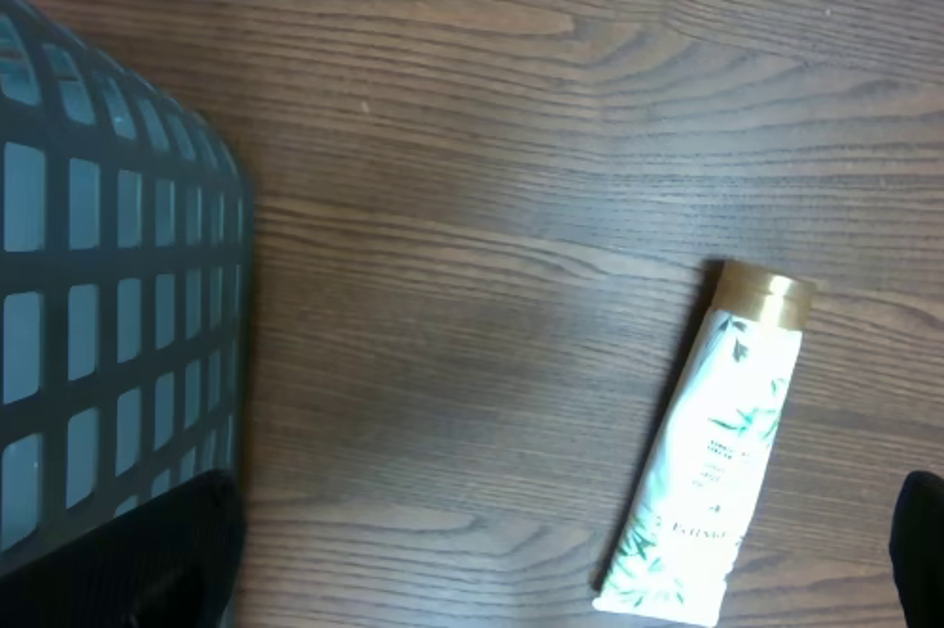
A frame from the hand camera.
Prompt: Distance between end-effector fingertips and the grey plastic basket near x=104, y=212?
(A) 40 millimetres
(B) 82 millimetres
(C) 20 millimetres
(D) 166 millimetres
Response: D

